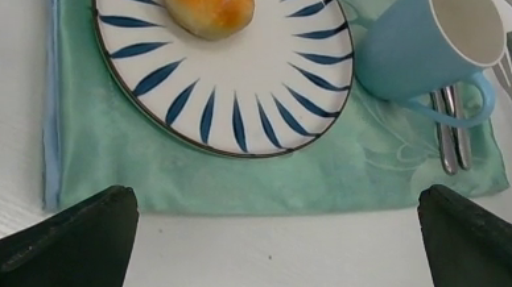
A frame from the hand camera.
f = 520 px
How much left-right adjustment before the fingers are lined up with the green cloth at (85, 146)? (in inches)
4.5 to the left

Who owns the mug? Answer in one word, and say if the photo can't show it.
Unknown

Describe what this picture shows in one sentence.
A white plate with blue stripes holds a golden-brown bun on a green cloth, beside a light blue mug lying on its side and some metal utensil handles, with two dark gripper fingers at the bottom edge.

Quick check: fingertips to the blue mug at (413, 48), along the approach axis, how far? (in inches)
8.2

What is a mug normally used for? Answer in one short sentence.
It is used for drinking beverages such as coffee or tea.

